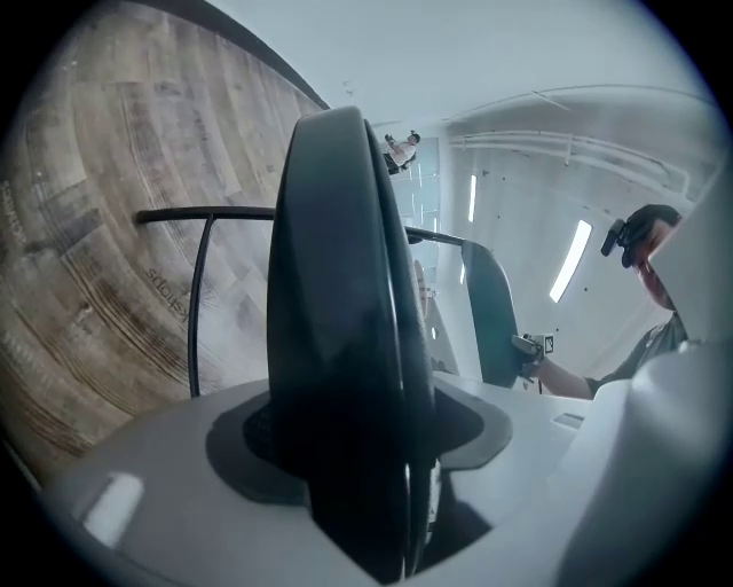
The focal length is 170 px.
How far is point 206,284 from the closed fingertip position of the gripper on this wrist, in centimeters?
41.8

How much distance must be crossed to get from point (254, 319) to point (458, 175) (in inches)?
219.01

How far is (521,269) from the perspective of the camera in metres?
3.060

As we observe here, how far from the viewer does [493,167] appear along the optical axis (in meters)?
3.113

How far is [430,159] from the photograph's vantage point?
12.307 ft

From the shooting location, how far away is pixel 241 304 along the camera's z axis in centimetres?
41.1

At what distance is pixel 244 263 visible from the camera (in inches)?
17.14

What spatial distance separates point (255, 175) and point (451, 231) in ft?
18.742

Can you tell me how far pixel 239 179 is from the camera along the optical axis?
0.404 meters

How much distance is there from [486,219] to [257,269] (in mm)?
5548

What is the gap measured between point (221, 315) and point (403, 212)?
17.091 feet

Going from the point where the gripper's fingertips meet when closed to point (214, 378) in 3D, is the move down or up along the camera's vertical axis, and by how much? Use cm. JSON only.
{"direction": "down", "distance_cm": 14.7}

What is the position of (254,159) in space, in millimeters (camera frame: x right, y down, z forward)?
(-383, -454, 460)

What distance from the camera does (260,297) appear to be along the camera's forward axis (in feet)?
1.618

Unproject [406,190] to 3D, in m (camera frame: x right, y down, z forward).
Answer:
(1.143, -2.714, 4.316)

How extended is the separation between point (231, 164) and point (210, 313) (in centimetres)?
42.5

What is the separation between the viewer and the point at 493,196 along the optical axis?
3.522 meters

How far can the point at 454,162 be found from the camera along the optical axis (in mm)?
3696

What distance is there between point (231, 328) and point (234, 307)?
2.11 inches

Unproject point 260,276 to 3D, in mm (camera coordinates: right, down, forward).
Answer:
(-331, -40, 502)
